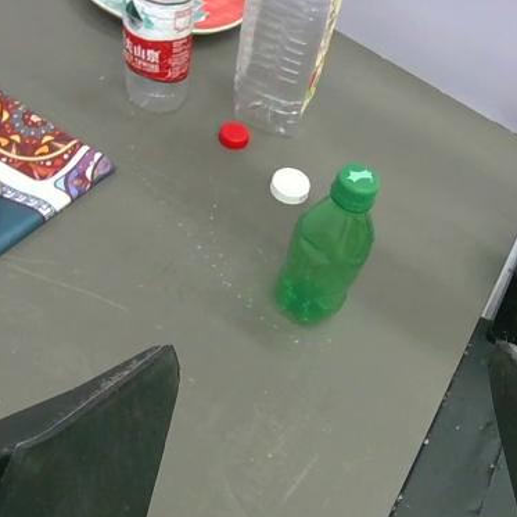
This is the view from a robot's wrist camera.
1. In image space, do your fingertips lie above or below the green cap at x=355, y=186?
below
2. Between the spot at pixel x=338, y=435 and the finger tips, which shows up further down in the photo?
the spot at pixel x=338, y=435
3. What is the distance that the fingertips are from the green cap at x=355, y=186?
22.8 centimeters
